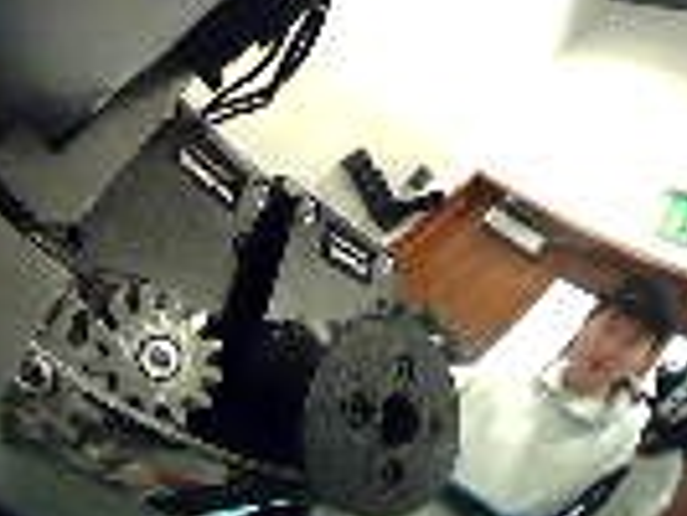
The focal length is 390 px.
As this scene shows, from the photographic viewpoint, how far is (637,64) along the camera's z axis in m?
1.60

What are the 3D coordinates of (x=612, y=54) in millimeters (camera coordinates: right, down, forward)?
(1423, -834, 1691)

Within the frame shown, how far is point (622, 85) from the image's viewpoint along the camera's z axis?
1.61m

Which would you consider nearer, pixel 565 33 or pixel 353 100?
pixel 353 100

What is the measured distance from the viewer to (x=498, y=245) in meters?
1.72

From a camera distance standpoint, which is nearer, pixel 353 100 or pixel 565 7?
pixel 353 100

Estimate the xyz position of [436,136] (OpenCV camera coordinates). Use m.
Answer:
(0.381, -0.475, 1.649)

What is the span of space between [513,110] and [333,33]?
3.672 feet

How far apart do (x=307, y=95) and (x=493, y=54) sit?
0.87 m

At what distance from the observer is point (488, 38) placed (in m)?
1.43

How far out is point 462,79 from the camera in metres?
1.51

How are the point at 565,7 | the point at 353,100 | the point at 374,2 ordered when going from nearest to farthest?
1. the point at 374,2
2. the point at 353,100
3. the point at 565,7

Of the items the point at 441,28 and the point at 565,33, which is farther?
the point at 565,33

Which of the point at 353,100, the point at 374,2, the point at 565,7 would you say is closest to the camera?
the point at 374,2

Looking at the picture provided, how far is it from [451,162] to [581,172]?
0.56 meters

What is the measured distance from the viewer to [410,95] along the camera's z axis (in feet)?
4.68

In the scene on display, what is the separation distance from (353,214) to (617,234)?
3.252 ft

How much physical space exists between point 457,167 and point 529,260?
524 millimetres

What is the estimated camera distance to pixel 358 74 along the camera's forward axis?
4.122 ft

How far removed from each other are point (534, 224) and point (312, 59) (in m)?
1.13

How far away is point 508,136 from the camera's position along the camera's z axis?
177.8 centimetres

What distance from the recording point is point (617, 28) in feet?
5.65

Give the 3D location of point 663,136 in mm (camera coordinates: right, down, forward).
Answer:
(1343, -280, 1460)
